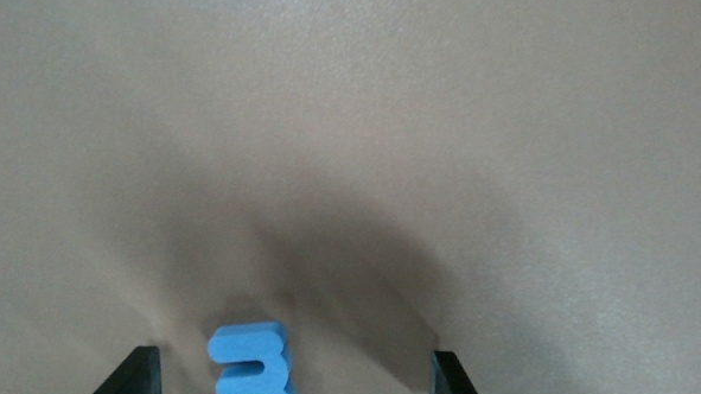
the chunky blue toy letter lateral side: left
